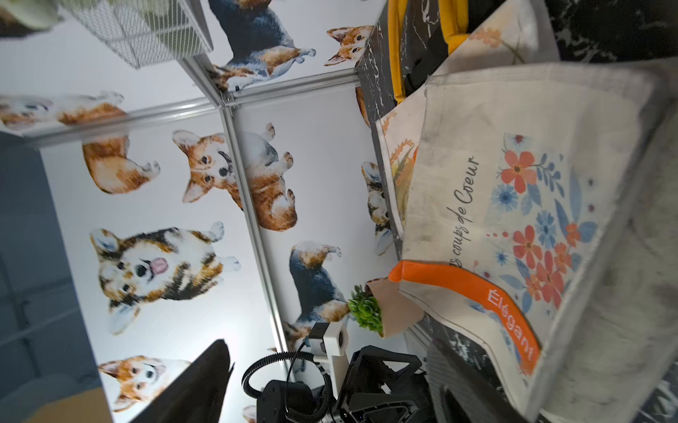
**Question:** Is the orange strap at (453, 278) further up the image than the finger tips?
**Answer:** yes

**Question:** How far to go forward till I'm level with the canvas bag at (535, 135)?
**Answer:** 13.9 cm

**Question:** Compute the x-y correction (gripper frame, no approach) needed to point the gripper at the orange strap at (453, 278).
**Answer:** right by 17.0 cm / down by 13.4 cm

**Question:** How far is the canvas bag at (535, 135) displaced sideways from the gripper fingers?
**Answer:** right by 16.8 cm

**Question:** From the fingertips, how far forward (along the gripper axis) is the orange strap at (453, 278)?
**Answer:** 19.7 cm

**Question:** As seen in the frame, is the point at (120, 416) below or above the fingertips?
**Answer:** below

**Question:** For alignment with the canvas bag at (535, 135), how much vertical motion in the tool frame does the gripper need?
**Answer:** up by 5.5 cm

